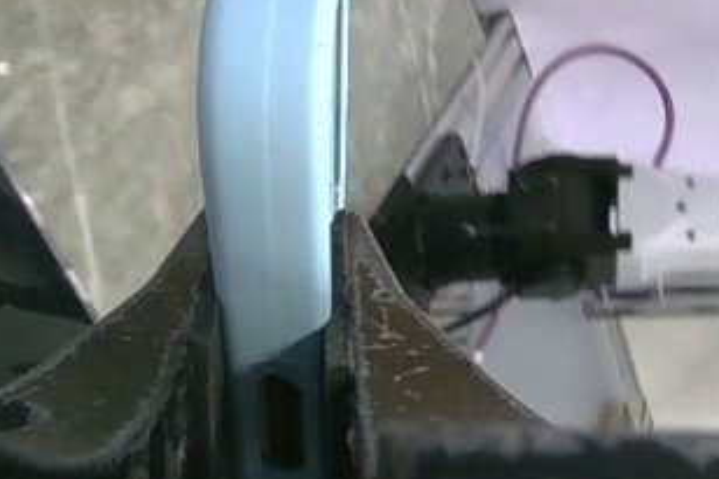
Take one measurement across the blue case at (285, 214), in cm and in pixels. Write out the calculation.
Actual span ≈ 1.2 cm
Opposite edges: (207, 213), (337, 215)
Span in the image = sqrt((337 - 207)^2 + (215 - 213)^2) = 130 px
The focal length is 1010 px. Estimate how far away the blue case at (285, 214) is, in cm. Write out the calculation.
Depth = focal length * actual span / span in the image = 1010 * 1.2 / 130 = 9.3 cm
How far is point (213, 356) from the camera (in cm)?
9.0
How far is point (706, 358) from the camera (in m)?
1.146
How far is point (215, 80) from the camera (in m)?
0.088
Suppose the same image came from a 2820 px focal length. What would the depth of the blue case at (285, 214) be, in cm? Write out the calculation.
Depth = focal length * actual span / span in the image = 2820 * 1.2 / 130 = 26.0 cm
